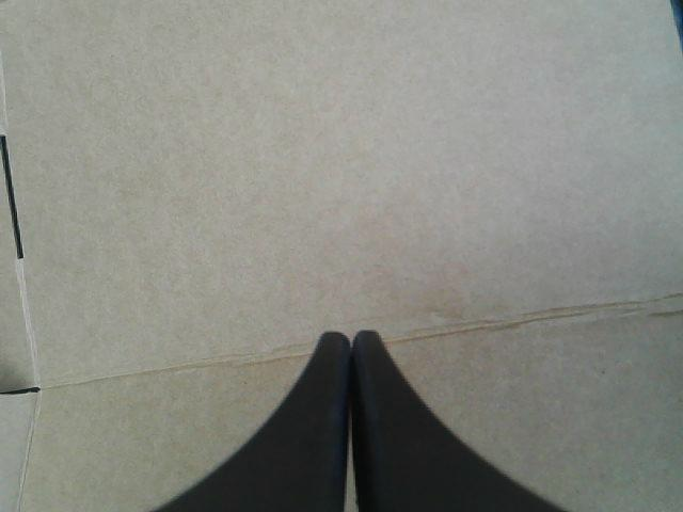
From the lens, the spot at pixel (121, 31) is about 233 mm away.
Given the spot at pixel (377, 463) and the spot at pixel (508, 411), the farther one from the lens is the spot at pixel (508, 411).
The spot at pixel (250, 22) lies at roughly 211 mm from the camera.
The depth of the spot at pixel (414, 456) is 72 mm.
The distance between the lens and the spot at pixel (448, 418) is 183 mm.
The actual distance between the spot at pixel (48, 19) and the spot at pixel (250, 22) is close to 108 mm.
The spot at pixel (508, 411) and the spot at pixel (121, 31) sit about 219 mm from each other.
